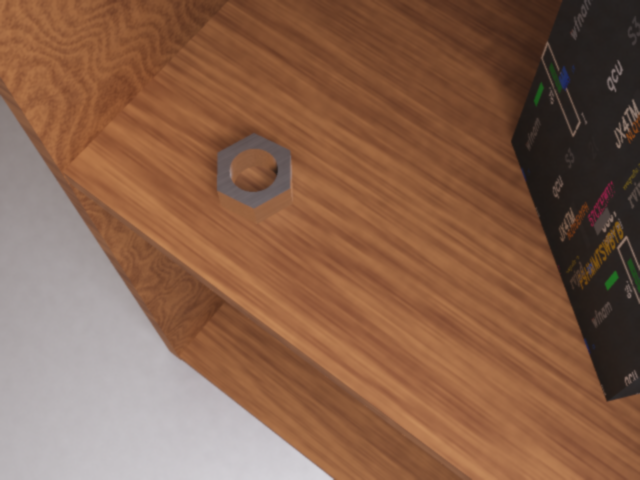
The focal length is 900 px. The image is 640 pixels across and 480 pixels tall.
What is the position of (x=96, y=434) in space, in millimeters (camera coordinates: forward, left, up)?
(565, 140, -122)

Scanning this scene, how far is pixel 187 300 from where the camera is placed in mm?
526

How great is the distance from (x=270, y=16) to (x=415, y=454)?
0.300 m

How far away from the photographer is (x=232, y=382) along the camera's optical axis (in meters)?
0.566

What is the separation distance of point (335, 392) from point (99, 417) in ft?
0.493

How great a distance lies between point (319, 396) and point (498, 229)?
0.886 ft

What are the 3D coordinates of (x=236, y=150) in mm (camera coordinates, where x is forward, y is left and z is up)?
(318, 30, 32)

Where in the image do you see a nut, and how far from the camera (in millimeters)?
[248, 158], 324 millimeters

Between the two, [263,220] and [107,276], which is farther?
[107,276]

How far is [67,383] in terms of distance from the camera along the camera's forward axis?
57.8cm

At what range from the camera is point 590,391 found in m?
0.297

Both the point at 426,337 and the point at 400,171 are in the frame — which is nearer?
the point at 426,337

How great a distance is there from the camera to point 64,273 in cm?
60.7

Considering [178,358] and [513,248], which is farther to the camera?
[178,358]

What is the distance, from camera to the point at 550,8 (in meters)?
0.355

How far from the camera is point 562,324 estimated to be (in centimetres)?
30.6

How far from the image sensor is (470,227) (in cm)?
32.0

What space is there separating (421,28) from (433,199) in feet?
0.242
